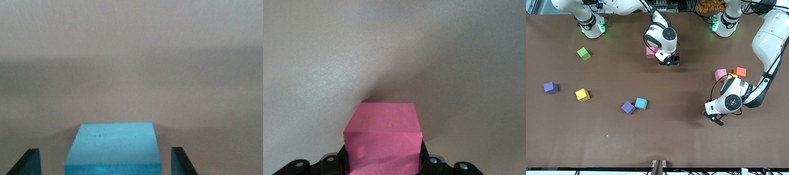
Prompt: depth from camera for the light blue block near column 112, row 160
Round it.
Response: About 14 cm.

